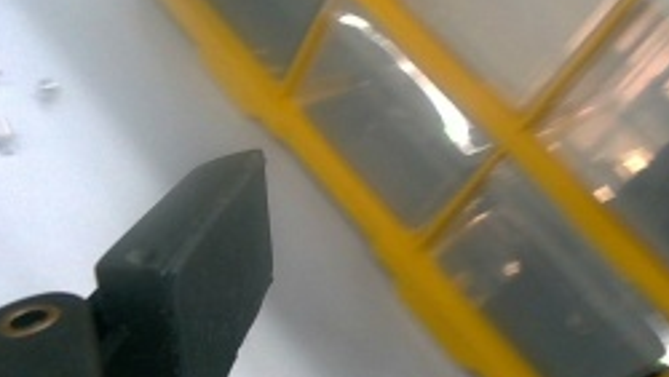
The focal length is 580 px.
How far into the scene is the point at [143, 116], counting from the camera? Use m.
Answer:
0.33 m
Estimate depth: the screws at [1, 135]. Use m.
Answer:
0.29 m
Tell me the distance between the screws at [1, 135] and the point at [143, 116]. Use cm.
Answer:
7 cm
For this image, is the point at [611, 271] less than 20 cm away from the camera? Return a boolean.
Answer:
false
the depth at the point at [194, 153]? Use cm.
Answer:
33 cm
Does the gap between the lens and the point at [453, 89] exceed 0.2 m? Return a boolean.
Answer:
true
